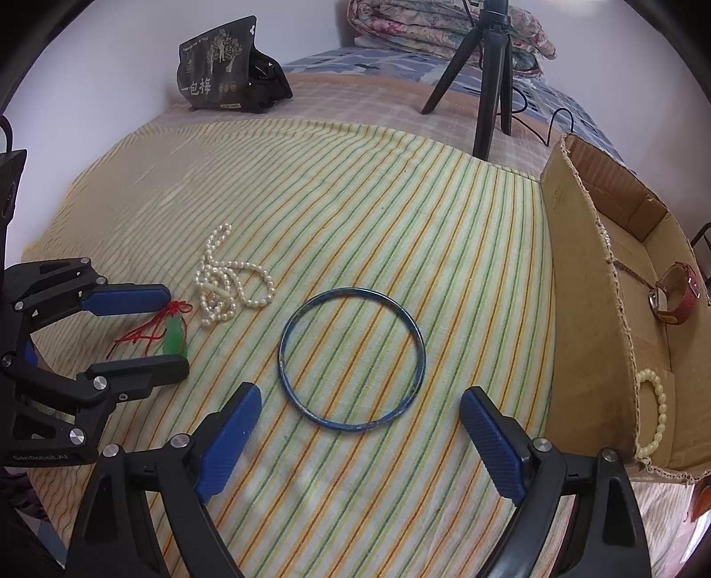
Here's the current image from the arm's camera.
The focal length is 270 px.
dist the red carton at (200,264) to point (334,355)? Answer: Not found.
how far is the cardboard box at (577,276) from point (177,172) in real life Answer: 34.0 cm.
